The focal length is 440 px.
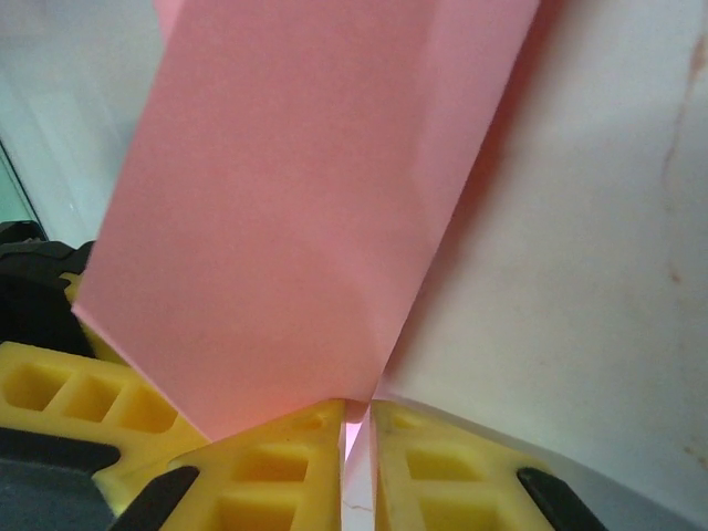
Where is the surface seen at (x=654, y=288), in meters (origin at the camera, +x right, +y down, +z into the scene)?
(0.036, 0.003, 0.052)

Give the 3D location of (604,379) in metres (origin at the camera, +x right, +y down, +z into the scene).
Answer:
(0.036, 0.016, 0.061)

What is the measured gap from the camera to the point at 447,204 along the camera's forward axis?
6.5 centimetres

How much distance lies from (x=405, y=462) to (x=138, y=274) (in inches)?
2.03

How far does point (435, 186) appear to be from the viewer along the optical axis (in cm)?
6.3

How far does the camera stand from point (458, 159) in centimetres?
6.0

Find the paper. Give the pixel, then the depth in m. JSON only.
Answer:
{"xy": [277, 221], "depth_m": 0.066}

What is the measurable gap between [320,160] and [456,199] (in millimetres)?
21

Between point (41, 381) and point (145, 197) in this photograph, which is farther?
point (41, 381)

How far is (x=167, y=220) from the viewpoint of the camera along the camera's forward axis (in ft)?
0.215

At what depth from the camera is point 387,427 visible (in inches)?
3.05

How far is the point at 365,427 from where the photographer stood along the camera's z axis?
10.9 cm

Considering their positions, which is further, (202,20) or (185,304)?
(185,304)

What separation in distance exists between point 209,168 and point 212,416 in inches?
2.10

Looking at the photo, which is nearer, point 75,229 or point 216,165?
point 216,165

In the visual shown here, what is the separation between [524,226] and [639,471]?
0.128ft

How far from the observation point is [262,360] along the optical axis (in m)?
0.083

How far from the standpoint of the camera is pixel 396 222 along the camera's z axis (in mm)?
66
